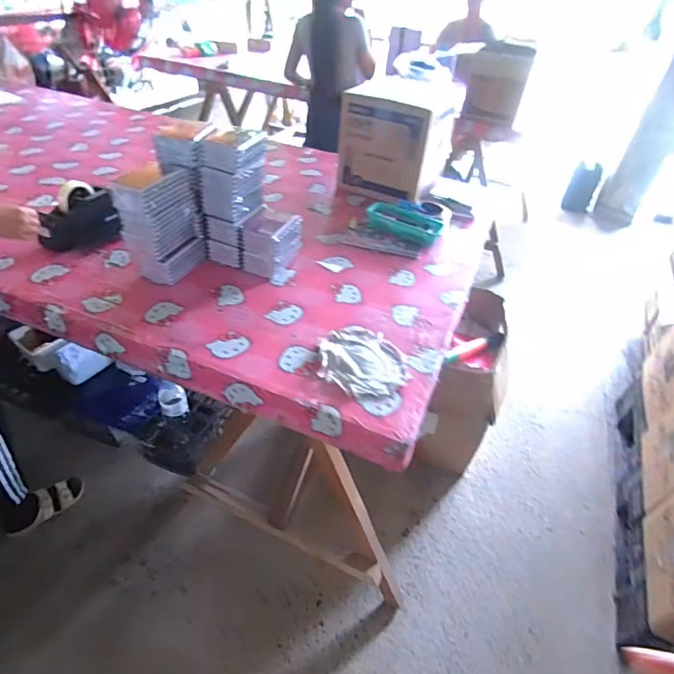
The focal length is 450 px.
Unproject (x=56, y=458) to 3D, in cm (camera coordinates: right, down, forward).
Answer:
(-109.2, 47.2, 176.3)

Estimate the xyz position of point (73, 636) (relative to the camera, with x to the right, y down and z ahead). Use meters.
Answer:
(-0.787, 0.896, 1.351)

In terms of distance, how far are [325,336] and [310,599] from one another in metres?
0.999

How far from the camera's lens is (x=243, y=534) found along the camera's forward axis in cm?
159.1

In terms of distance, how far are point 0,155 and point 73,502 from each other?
136.1 centimetres

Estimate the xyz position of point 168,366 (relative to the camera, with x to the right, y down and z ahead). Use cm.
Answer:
(-35.1, 6.2, 94.3)

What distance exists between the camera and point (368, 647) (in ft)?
4.500

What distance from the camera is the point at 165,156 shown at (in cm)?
107.4

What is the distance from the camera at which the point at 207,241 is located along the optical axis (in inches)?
45.93

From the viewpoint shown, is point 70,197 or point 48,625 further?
point 48,625

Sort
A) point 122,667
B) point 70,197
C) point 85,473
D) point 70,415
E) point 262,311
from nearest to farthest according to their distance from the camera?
point 262,311 → point 70,197 → point 122,667 → point 70,415 → point 85,473

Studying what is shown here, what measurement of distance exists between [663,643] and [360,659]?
0.822 m

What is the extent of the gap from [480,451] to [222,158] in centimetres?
162.1

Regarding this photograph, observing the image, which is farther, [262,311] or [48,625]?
[48,625]

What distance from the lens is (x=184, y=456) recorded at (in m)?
1.487

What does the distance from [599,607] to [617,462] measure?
772 millimetres

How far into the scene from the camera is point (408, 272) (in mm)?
1239

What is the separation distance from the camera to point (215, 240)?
1154mm

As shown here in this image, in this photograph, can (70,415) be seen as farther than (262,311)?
Yes

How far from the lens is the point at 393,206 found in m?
1.432

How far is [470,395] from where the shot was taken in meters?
1.626

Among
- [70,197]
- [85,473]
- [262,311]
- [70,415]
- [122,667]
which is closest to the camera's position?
[262,311]

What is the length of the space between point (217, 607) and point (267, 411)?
989 mm
